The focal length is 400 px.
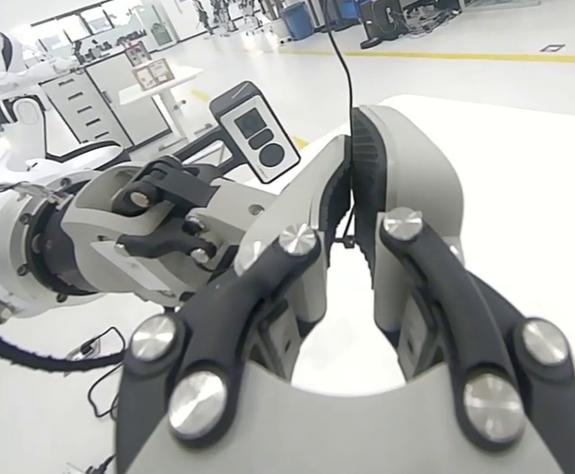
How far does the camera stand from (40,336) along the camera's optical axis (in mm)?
2081

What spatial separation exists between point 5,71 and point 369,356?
2.910 metres

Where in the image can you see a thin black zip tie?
(335, 48)

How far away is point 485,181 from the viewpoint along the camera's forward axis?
47.5cm

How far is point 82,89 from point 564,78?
357.0cm

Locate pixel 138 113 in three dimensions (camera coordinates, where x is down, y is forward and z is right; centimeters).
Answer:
(-112.6, 357.5, -131.7)

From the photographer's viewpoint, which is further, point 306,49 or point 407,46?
point 306,49

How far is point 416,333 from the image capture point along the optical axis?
0.285 feet

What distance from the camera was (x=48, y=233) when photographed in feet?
0.804

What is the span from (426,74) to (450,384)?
9.826ft

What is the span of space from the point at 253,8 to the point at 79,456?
5.625 meters

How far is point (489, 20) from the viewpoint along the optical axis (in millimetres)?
2909

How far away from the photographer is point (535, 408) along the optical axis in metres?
0.065

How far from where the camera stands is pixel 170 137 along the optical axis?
363.0cm

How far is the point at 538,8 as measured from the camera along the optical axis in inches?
104.19

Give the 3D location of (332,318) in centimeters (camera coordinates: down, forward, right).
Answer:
(7.7, 43.3, 5.0)

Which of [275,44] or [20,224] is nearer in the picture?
[20,224]

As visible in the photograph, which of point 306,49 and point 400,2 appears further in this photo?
point 306,49
